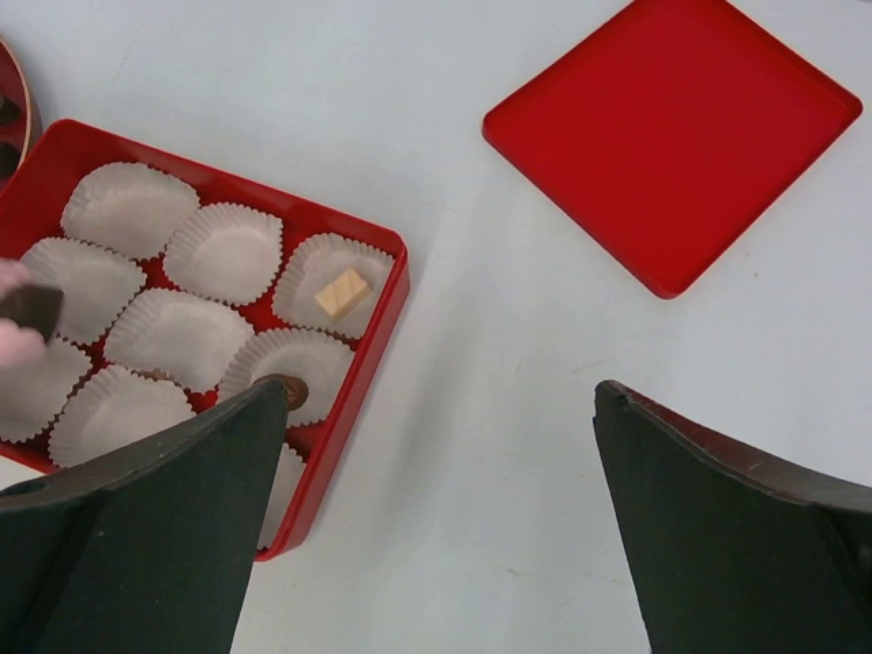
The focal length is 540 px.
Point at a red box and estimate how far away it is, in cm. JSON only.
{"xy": [71, 149], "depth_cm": 35.4}
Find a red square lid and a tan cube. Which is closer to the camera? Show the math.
Red square lid: at (671, 128), depth ≈ 42.1 cm
Tan cube: at (349, 289), depth ≈ 35.8 cm
Depths: 35.8 < 42.1
Closer to the camera: tan cube
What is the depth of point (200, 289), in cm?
35.8
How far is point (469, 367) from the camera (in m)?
0.362
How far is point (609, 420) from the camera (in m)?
0.135
